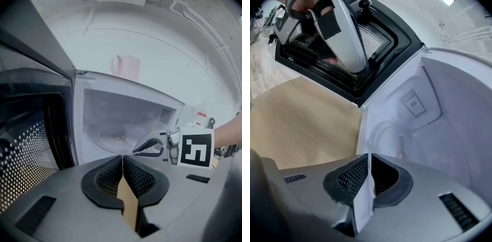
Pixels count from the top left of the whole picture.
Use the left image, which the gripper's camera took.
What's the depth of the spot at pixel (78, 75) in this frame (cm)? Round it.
It's roughly 9cm from the lens.
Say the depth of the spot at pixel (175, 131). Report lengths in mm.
That's 126mm.
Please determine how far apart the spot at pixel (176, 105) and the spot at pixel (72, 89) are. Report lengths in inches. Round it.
They're about 11in apart.
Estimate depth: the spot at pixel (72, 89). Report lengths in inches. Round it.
Somewhere near 3in.
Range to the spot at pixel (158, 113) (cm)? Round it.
Approximately 29cm.
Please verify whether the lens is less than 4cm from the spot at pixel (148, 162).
No
